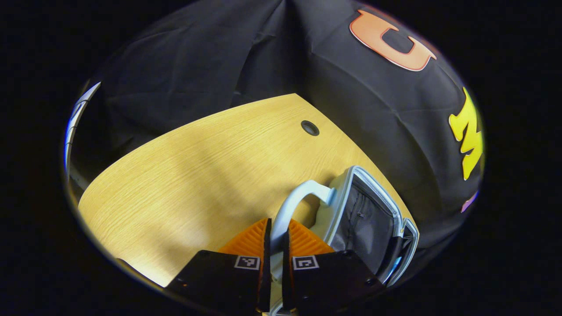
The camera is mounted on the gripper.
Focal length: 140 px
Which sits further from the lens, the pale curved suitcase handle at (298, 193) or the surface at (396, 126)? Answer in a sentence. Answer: Comparing the surface at (396, 126) with the pale curved suitcase handle at (298, 193), the object at greater depth is the surface at (396, 126).
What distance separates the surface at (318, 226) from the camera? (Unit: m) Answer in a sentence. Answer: The distance from the camera to the surface at (318, 226) is 0.145 metres.
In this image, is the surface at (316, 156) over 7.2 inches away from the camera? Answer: yes
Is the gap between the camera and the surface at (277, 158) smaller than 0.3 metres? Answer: yes
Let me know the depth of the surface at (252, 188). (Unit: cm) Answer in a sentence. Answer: From the viewpoint of this photo, the surface at (252, 188) is 16.9 centimetres away.
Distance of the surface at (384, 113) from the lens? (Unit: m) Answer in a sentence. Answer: Along the camera's viewing axis, the surface at (384, 113) is 0.289 metres out.
